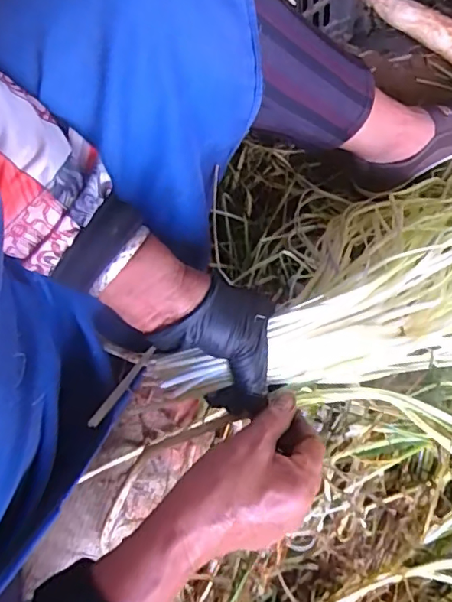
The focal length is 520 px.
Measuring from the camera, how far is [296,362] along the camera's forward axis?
0.43 m

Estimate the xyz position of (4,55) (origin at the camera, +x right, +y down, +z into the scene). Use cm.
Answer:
(-15.5, -17.6, 36.4)

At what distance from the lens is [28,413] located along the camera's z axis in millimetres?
354

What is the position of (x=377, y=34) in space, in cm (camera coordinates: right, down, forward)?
(23.2, -40.8, 72.7)

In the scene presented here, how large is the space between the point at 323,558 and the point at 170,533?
0.926ft

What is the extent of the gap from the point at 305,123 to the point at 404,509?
40.5 centimetres

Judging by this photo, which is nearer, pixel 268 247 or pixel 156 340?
pixel 156 340

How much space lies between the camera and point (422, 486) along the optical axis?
1.807 feet

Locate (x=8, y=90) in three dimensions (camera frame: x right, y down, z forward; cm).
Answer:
(-14.2, -14.1, 34.3)

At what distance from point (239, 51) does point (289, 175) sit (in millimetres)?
313

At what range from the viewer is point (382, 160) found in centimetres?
61.7

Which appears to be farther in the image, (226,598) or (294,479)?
(226,598)

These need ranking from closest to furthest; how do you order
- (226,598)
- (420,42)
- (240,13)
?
1. (240,13)
2. (226,598)
3. (420,42)

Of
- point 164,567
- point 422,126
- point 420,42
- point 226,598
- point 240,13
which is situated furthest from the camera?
point 420,42

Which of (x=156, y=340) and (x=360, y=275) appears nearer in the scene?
(x=156, y=340)

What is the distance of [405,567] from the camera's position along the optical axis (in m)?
0.54

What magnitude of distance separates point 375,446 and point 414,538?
97 mm

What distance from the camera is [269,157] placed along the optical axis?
2.316 feet

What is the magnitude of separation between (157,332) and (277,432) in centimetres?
11.0

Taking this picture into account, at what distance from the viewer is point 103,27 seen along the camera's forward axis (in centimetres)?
35.8

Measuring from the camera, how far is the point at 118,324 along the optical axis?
46.5 centimetres

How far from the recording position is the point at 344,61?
0.49 meters

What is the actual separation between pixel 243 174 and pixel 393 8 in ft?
1.11
